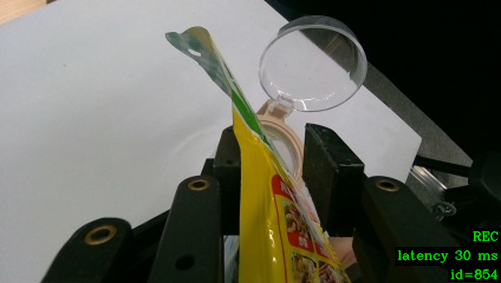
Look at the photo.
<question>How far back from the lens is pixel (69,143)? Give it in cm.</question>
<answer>25.6</answer>
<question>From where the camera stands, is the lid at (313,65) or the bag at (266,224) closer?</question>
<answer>bag</answer>
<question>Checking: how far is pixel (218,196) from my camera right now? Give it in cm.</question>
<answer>6.9</answer>
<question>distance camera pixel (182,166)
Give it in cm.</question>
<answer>28.5</answer>
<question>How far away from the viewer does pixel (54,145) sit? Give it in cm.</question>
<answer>25.1</answer>
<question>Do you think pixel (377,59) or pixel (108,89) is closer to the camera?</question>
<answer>pixel (108,89)</answer>
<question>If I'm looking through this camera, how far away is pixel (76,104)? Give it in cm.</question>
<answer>27.1</answer>
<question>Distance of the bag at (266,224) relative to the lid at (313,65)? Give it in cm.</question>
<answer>16.1</answer>
